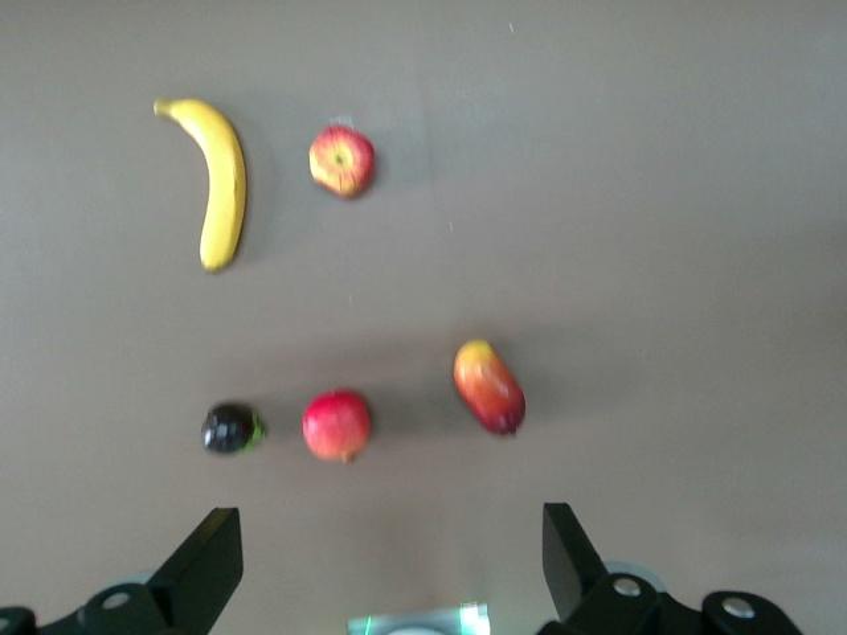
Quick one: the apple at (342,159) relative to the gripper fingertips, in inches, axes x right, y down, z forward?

(-3.1, -9.2, 14.5)

